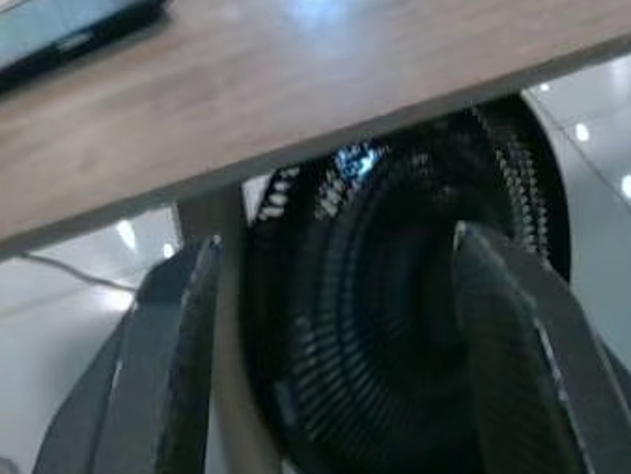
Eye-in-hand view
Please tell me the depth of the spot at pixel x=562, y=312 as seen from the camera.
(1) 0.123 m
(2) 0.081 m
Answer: (2)
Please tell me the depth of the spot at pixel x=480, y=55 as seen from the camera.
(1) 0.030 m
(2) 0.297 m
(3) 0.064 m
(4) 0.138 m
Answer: (2)
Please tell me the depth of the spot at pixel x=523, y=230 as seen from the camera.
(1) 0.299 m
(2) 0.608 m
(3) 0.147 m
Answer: (2)
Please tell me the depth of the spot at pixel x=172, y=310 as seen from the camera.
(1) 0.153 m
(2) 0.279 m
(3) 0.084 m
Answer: (3)
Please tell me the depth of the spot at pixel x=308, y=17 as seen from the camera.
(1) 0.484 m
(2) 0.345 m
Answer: (2)
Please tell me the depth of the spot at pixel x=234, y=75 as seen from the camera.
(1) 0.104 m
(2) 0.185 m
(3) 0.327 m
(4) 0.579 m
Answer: (3)
